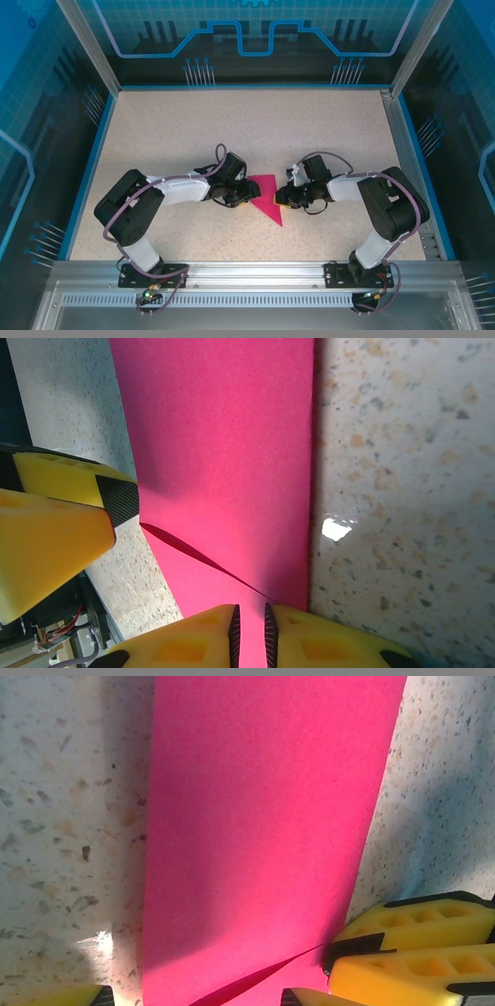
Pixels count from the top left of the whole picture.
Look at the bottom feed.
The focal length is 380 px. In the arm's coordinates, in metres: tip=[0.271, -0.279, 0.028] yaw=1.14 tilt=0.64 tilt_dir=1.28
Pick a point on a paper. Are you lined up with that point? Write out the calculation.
Paper: pixel (261, 808)
Going straight down, the gripper lands at: (164, 970)
Gap right in the image: about 0.033 m
Gap up in the image: about 0.041 m
Image right, in the arm's axes = (cos(yaw), sin(yaw)) = (cos(1.14), sin(1.14)) = (0.418, 0.909)
Image up, in the arm's axes = (-sin(yaw), cos(yaw)) = (-0.909, 0.418)
Move = gap right * image right + gap up * image up = 0.033 * (0.418, 0.909) + 0.041 * (-0.909, 0.418) = (-0.023, 0.047) m
Goal = tip + move = (0.271, -0.279) + (-0.023, 0.047) = (0.248, -0.232) m
Distance to move = sqrt((-0.023)^2 + 0.047^2) = 0.052 m
Lined up (within 0.02 m)? 0.052 >= 0.02, so no
